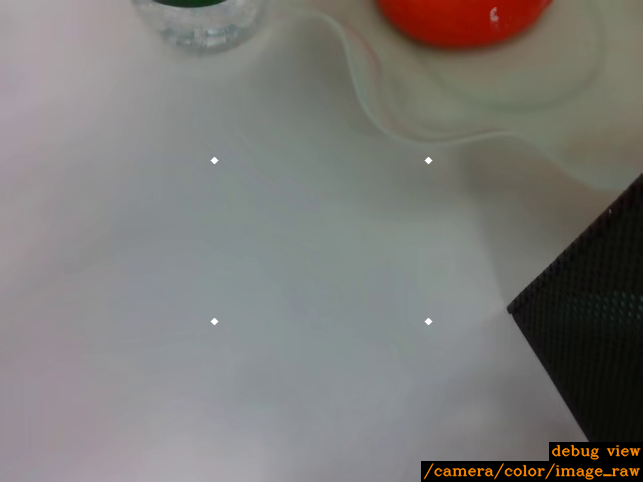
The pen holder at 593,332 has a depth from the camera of 18.2 cm.
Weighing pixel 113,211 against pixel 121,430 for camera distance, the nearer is pixel 121,430.
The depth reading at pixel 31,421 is 20.9 cm.
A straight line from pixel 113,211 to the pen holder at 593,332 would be 17.8 cm long.
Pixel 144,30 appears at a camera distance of 27.8 cm.
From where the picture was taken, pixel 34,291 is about 22.7 cm away.
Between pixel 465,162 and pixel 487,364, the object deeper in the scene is pixel 465,162.
